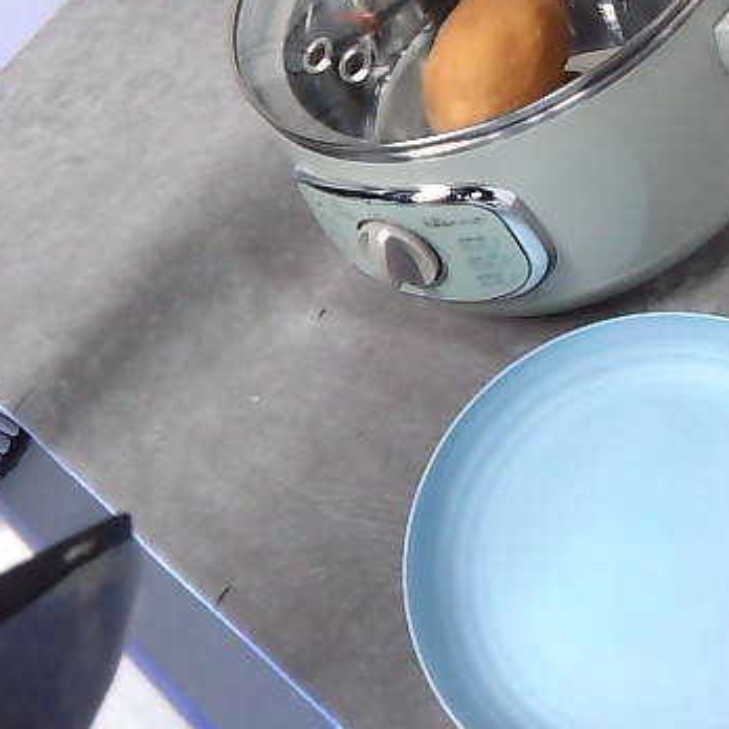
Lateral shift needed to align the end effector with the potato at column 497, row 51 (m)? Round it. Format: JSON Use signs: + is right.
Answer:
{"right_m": 0.01}
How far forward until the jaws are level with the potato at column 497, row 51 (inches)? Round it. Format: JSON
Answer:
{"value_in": 13}
